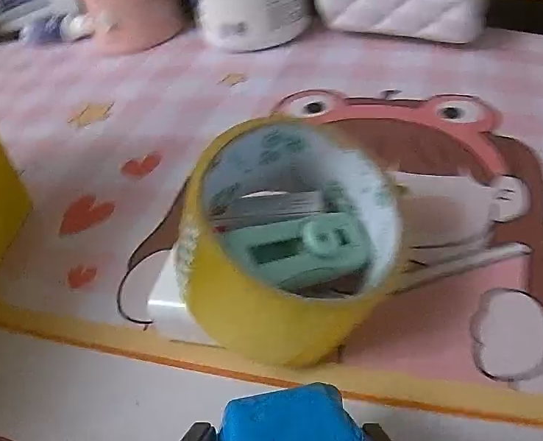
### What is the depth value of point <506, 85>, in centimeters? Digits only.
34.5

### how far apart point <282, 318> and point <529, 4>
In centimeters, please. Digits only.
39.8

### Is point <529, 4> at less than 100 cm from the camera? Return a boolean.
True

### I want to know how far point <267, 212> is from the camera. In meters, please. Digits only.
0.217

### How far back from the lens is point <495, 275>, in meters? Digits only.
0.225

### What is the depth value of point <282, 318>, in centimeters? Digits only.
17.6

